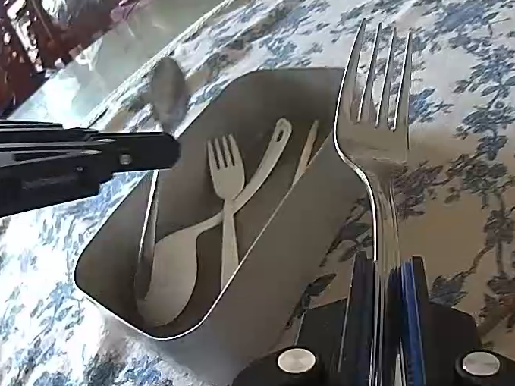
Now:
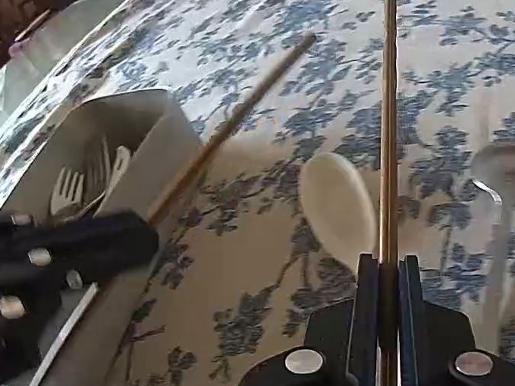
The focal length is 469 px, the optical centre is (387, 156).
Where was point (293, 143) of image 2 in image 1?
[475, 139]
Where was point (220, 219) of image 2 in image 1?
[404, 203]
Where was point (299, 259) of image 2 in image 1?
[493, 249]
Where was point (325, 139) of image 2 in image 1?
[507, 139]
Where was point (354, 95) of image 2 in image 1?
out of view
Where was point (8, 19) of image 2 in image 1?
out of view
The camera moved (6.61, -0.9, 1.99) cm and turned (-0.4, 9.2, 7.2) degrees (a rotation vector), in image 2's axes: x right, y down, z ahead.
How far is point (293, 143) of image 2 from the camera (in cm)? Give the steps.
Match in image 1: (475, 139)
Lens distortion: small
Corrected for the turn = (475, 139) rotated by (0.4, -9.2, -7.2) degrees = (396, 130)
Shift in x = 396 - 293 = 103 px
Pixels from centre = 396 - 387 = 9 px
Depth = (focal length * move right - pixels from centre * move ahead) / shift = (469 * 6.61 - 9 * 1.99) / 103 = (3100.09 - 17.91) / 103 = 3082.18 / 103 = 29.9 cm
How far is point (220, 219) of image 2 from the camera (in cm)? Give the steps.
Match in image 1: (404, 203)
Lens distortion: too large to triangulate
Depth ≈ 25.9 cm
